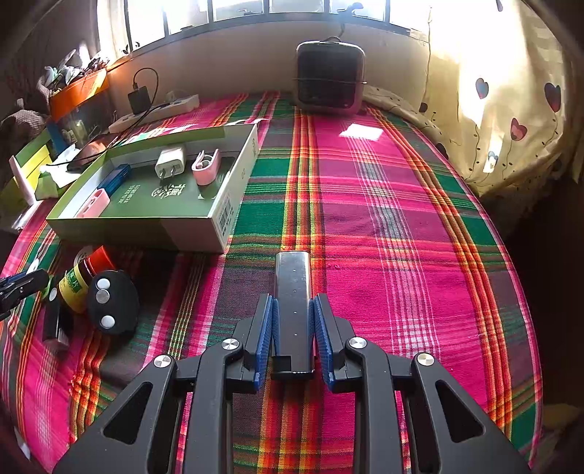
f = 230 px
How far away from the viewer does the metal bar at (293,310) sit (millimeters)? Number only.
115
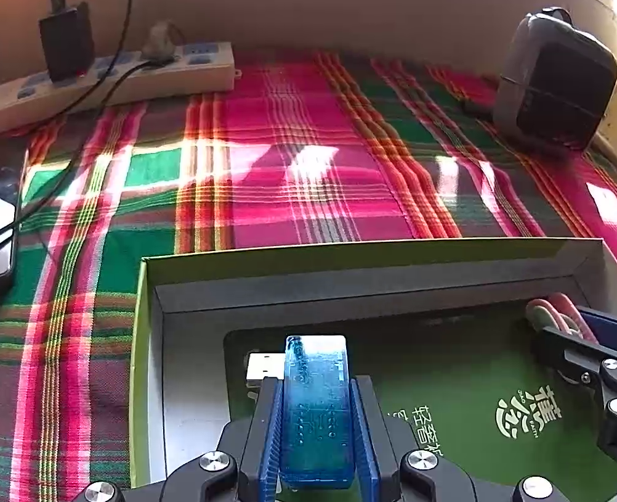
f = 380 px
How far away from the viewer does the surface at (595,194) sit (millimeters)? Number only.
291
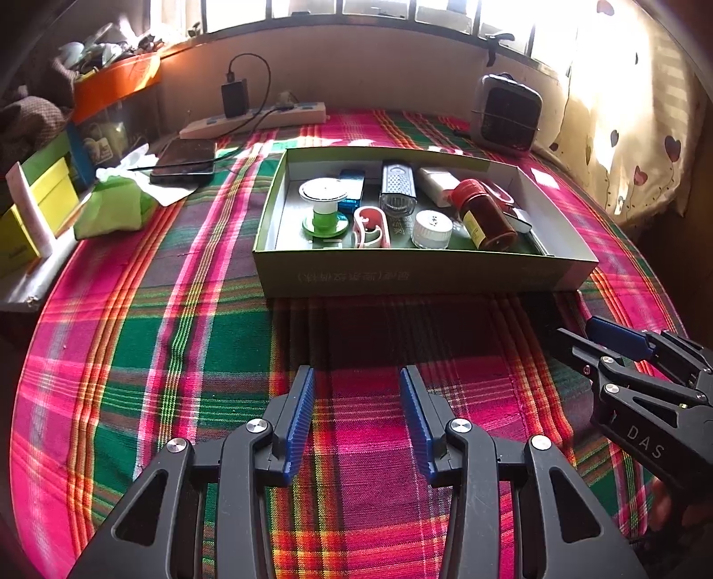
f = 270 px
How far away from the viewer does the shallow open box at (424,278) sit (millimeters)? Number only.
149
